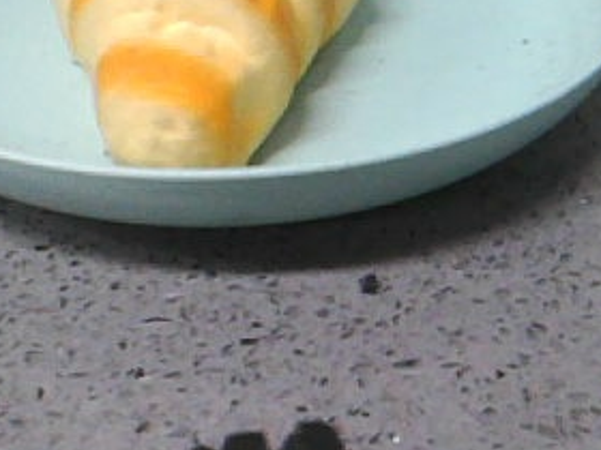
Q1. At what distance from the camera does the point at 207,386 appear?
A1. ~18.3 centimeters

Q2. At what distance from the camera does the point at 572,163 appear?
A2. ~23.7 centimeters

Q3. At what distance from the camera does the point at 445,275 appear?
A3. ~20.7 centimeters

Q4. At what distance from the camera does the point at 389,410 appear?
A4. ~17.9 centimeters

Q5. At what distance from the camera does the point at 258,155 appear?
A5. ~23.4 centimeters

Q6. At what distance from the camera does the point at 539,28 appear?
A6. ~27.6 centimeters

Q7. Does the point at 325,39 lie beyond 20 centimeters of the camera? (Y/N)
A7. Y

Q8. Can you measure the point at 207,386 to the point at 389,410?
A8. ~3.2 centimeters

